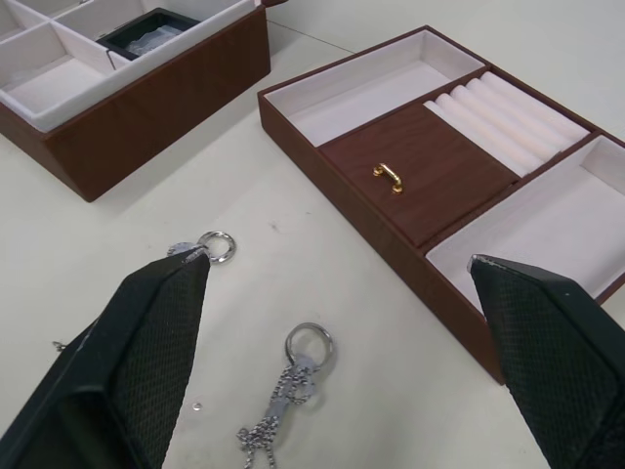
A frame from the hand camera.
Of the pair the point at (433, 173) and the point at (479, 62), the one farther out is the point at (479, 62).
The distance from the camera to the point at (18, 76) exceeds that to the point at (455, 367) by 11.1 centimetres.
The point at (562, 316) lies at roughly 6.7 centimetres from the camera.
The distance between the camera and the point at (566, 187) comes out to 22.7 centimetres.
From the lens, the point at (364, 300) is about 19.7 centimetres away.
